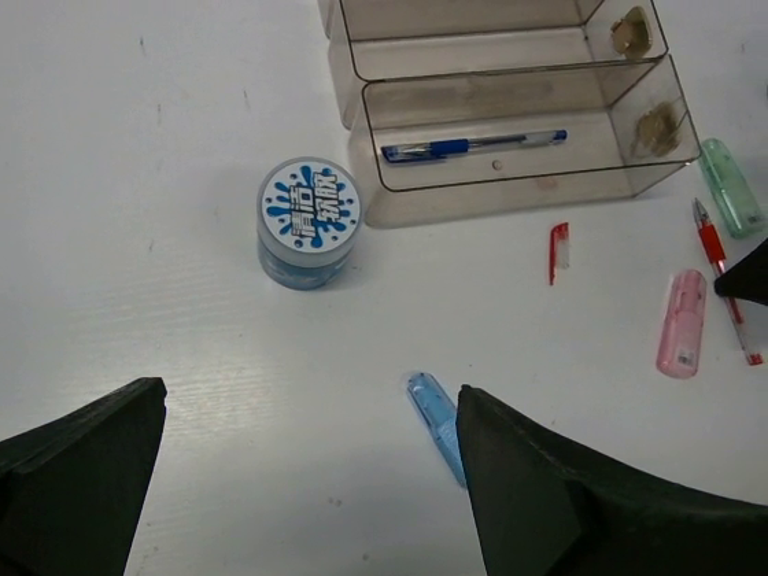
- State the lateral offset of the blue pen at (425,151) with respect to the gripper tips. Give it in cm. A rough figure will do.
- Right by 8 cm.
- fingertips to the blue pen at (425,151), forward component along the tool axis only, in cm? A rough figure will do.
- About 28 cm.
